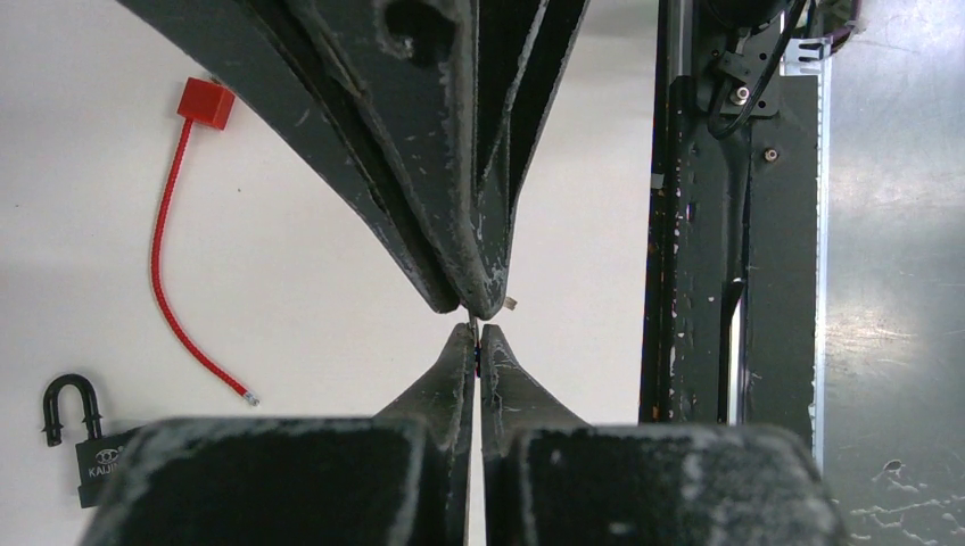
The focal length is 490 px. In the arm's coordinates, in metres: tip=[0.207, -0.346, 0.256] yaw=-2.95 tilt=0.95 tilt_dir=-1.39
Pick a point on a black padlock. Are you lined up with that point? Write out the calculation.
Black padlock: at (97, 466)
Spot straight below the gripper: (477, 315)
Gap right in the image ≈ -0.280 m
Gap up in the image ≈ -0.110 m
Image right, in the arm's axes = (cos(yaw), sin(yaw)) = (cos(-2.95), sin(-2.95)) = (-0.982, -0.190)
Image up, in the arm's axes = (-sin(yaw), cos(yaw)) = (0.190, -0.982)
Move = gap right × image right + gap up × image up = -0.280 × (-0.982, -0.190) + (-0.110) × (0.190, -0.982) = (0.254, 0.161) m
Target = tip + move = (0.207, -0.346) + (0.254, 0.161) = (0.461, -0.185) m
Length of the move = √(0.254² + 0.161²) = 0.301 m
Lined up (within 0.02 m)? 0.301 ≥ 0.02, so no
